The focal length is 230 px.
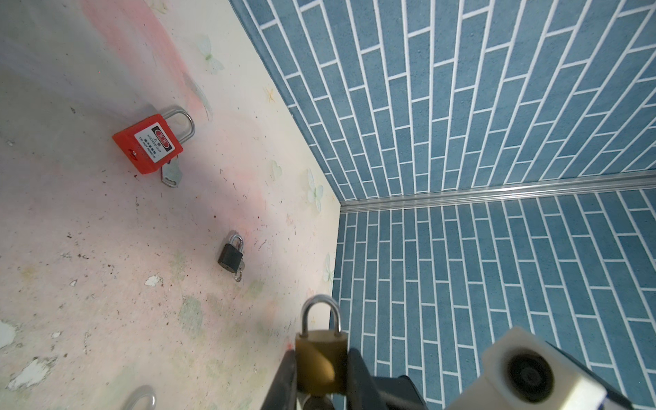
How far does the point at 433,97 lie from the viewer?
0.520 meters

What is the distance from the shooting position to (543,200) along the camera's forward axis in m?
0.702

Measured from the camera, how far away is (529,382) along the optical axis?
0.111m

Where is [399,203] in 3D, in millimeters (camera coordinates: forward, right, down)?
(834, 250, 2)

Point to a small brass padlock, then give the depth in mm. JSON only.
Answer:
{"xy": [322, 356], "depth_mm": 83}

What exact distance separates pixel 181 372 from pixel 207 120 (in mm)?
294

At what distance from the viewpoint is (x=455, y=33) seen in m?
0.424

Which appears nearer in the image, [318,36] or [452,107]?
[318,36]

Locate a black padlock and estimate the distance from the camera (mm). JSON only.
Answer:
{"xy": [231, 254], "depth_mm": 321}

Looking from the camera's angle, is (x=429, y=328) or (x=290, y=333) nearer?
(x=290, y=333)

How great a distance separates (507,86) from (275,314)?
1.996 feet

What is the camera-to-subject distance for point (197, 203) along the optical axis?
29.1cm

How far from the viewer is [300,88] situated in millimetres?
536

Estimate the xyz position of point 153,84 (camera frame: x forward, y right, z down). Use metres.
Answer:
(0.258, -0.191, -0.122)

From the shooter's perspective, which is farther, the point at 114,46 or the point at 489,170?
the point at 489,170

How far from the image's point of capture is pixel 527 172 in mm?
678

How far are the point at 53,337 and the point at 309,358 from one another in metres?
0.218

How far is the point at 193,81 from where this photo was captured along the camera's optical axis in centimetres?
30.7

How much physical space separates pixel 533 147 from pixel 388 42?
0.451 metres
